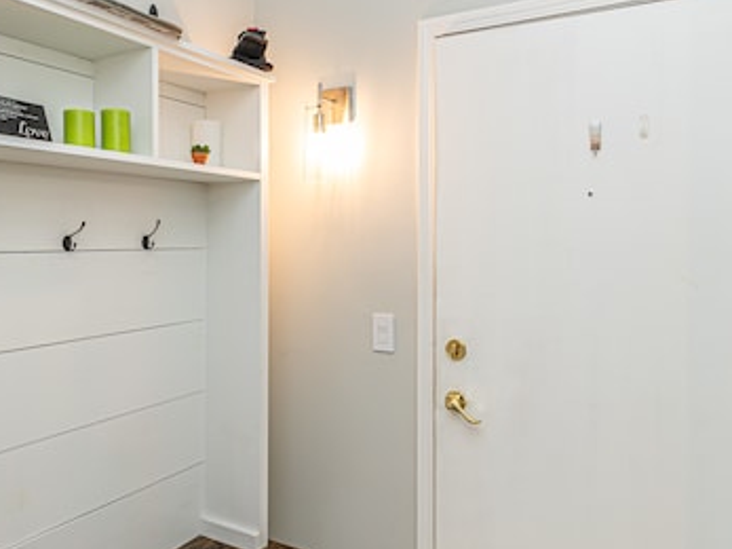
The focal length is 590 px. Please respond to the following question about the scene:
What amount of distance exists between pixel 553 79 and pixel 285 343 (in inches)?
49.0

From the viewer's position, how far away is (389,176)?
194 cm

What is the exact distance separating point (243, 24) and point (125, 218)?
0.91m

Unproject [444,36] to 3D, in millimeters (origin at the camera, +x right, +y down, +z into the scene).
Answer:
(237, -733, 1820)

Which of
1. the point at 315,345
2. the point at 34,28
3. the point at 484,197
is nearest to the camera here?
the point at 34,28

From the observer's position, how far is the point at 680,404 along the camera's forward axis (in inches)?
61.3

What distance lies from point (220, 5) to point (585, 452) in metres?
1.86

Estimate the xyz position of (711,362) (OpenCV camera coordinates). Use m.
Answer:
(0.86, 0.22, 1.52)

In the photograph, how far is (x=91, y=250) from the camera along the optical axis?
1.61 m

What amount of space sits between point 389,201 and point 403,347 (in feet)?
1.57

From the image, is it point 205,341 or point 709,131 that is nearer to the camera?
point 709,131

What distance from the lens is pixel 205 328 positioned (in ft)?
6.57

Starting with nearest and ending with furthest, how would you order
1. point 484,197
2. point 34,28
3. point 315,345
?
1. point 34,28
2. point 484,197
3. point 315,345

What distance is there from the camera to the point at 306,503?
2.13m

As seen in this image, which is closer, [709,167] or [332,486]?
[709,167]

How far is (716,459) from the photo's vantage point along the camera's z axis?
5.01ft

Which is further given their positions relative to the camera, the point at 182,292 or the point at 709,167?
the point at 182,292

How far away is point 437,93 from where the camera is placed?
184cm

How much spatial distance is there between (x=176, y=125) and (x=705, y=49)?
1.52 metres

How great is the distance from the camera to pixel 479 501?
1815 millimetres

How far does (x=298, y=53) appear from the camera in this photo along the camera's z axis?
81.9 inches

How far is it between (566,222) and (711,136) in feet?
1.31

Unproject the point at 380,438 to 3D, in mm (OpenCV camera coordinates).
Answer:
(45, 543, 1980)
